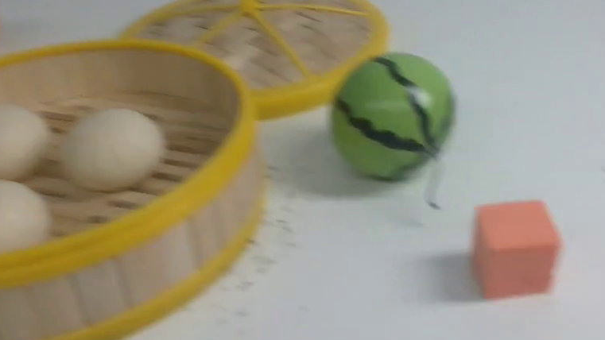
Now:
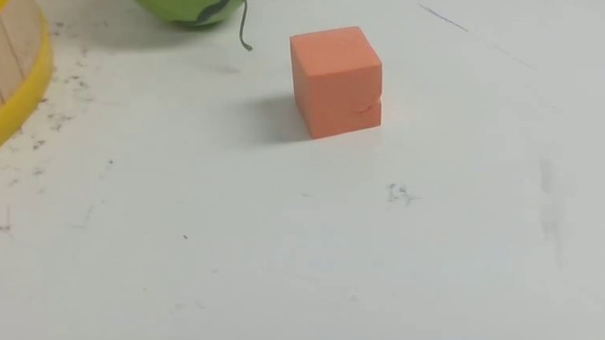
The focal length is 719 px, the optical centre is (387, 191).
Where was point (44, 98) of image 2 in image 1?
[253, 240]
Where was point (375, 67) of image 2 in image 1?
[554, 245]
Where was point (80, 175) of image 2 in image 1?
[279, 320]
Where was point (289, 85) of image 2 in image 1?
[468, 245]
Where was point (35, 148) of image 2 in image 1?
[242, 289]
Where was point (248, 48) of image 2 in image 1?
[435, 207]
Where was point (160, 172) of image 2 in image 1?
[347, 325]
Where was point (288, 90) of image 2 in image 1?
[466, 250]
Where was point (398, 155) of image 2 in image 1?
[572, 331]
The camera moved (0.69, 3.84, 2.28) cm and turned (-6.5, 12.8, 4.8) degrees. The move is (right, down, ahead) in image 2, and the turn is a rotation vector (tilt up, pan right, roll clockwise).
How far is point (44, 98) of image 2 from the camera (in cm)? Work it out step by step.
Match in image 1: (253, 240)
Lens distortion: small
Without the rotation = (253, 240) rotated by (6.5, -12.8, -4.8) degrees = (79, 178)
Shift in y = 178 - 98 = 80 px
Pixels from centre = 178 - 191 = -13 px
Depth = (focal length * move down - pixels from centre * move ahead) / shift = (719 * 3.84 - (-13) * 2.28) / 80 = (2760.96 - (-29.64)) / 80 = 2790.6 / 80 = 34.9 cm
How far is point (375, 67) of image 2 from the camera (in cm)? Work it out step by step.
Match in image 1: (554, 245)
Lens distortion: small
Without the rotation = (554, 245) rotated by (6.5, -12.8, -4.8) degrees = (391, 156)
Shift in y = 156 - 67 = 89 px
Pixels from centre = 156 - 191 = -35 px
Depth = (focal length * move down - pixels from centre * move ahead) / shift = (719 * 3.84 - (-35) * 2.28) / 89 = (2760.96 - (-79.8)) / 89 = 2840.76 / 89 = 31.9 cm
